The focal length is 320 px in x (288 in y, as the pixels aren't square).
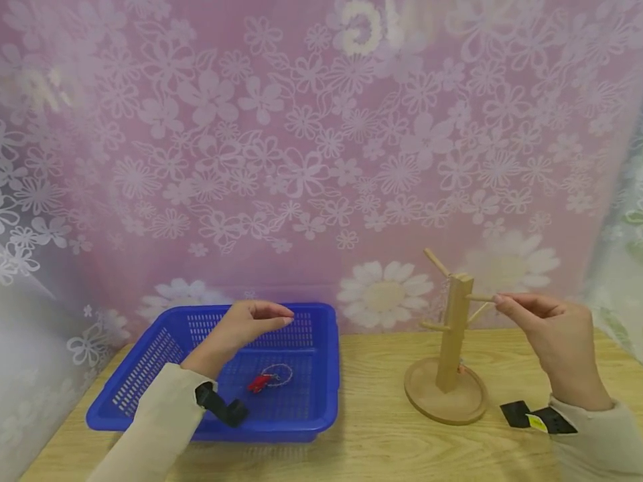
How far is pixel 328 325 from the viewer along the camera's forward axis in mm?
568

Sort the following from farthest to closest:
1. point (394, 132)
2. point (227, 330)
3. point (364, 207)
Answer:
point (364, 207) > point (394, 132) > point (227, 330)

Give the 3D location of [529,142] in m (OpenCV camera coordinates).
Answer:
(0.307, -0.161, 0.486)

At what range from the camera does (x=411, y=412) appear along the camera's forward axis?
1.676 feet

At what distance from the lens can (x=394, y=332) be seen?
68.4 centimetres

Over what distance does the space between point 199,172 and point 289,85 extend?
188 millimetres

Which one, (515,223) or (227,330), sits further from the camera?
(515,223)

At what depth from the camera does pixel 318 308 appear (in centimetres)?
57.4

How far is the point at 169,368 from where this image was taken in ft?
1.175

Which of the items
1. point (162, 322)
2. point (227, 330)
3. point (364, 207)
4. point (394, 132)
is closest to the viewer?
point (227, 330)

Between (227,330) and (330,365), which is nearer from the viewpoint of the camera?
(227,330)

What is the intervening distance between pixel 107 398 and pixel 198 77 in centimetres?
50.9

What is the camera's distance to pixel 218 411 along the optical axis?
352 millimetres

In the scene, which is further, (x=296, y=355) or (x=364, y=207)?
(x=296, y=355)

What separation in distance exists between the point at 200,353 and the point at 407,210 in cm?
37.9

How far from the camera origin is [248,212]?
525mm

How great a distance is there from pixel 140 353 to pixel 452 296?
51.1cm

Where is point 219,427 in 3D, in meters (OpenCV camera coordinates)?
(-0.134, 0.271, 0.417)

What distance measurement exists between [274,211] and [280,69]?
223 millimetres

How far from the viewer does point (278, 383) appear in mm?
568

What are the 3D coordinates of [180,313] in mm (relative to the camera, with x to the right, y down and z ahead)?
(-284, 163, 636)

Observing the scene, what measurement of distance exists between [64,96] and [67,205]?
0.624 ft

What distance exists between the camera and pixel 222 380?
0.582 metres
